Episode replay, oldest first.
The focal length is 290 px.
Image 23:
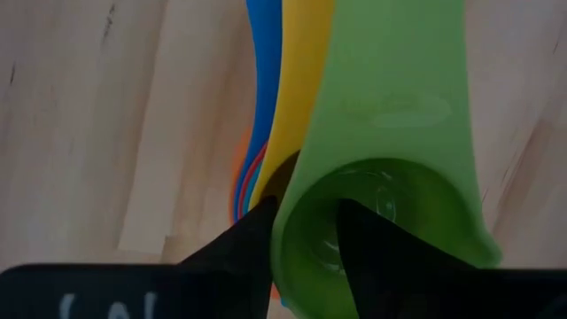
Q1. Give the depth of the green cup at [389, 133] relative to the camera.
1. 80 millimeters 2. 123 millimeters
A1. 1.

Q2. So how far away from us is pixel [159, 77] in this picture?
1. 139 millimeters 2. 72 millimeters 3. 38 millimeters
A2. 1.

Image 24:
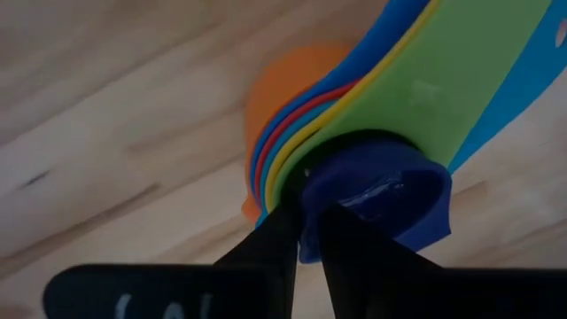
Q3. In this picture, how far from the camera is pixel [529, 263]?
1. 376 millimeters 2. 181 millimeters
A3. 1.

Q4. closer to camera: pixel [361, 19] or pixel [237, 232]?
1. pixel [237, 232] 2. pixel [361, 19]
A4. 2.

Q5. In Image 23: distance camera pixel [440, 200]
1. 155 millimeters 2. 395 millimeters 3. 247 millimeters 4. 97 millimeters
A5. 4.

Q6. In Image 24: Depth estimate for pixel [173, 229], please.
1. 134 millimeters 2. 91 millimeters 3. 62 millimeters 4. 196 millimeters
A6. 4.

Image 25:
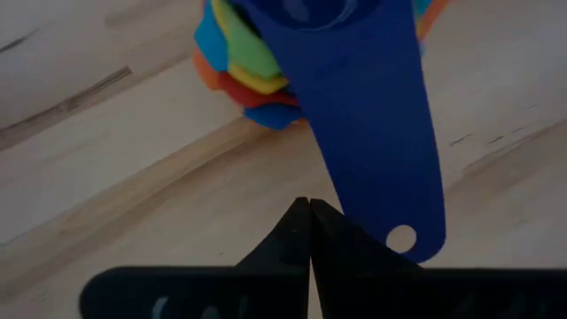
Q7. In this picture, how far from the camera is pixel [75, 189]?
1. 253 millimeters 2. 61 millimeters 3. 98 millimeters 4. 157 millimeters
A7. 4.

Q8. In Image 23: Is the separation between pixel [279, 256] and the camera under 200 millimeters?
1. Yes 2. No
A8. 1.

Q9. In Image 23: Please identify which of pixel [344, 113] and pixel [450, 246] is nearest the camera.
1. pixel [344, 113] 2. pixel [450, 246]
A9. 1.

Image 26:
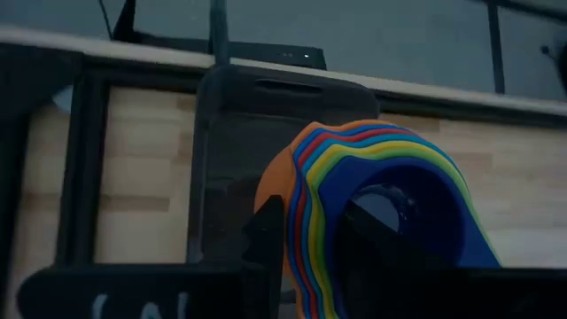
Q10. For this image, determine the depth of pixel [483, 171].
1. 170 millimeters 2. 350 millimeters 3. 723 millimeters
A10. 2.

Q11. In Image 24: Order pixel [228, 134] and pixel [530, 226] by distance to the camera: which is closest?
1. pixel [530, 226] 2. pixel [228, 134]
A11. 2.

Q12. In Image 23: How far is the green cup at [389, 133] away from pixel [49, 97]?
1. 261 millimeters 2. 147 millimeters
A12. 2.

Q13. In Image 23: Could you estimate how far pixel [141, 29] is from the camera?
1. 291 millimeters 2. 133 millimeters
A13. 2.

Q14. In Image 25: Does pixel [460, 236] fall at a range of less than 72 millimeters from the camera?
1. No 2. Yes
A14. 1.

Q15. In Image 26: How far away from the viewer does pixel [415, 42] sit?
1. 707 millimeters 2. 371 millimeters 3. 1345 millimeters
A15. 3.

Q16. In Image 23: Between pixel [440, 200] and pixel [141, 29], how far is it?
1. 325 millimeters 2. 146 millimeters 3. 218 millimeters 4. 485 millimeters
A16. 2.

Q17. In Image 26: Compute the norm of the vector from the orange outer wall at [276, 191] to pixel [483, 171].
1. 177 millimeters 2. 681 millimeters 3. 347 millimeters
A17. 3.

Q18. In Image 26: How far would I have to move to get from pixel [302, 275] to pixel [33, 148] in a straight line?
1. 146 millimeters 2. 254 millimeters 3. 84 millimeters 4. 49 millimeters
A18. 2.

